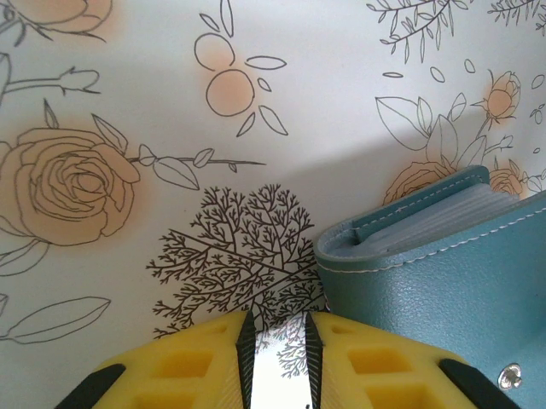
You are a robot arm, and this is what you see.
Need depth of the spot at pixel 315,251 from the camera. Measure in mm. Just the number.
89

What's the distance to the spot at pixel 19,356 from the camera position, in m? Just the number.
0.073

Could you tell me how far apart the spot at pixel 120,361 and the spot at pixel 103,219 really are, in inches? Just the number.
1.2

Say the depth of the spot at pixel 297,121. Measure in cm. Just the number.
9.2

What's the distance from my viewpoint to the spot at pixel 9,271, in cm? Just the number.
7.0

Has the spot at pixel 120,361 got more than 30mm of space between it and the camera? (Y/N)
Y

